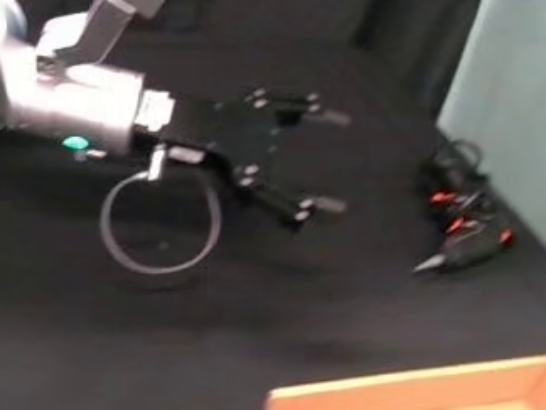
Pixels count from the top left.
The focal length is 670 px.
(1) What's the distance to pixel (x=278, y=7) from the camera position?
1) 1653 mm
2) 548 mm
3) 2872 mm
4) 951 mm
Solution: 4
(2) What is the distance between the camera and pixel (x=302, y=338)?
1) 1874 mm
2) 237 mm
3) 941 mm
4) 473 mm
Solution: 4
(3) What's the distance from my viewpoint to pixel (x=245, y=108)?
1) 465 mm
2) 1514 mm
3) 258 mm
4) 839 mm
Solution: 1
(4) camera to pixel (x=73, y=307) distance pls
1) 848 mm
2) 1622 mm
3) 443 mm
Solution: 3
(5) Looking at this photo, what's the depth of pixel (x=332, y=318)?
1) 246 mm
2) 350 mm
3) 498 mm
4) 709 mm
Solution: 3
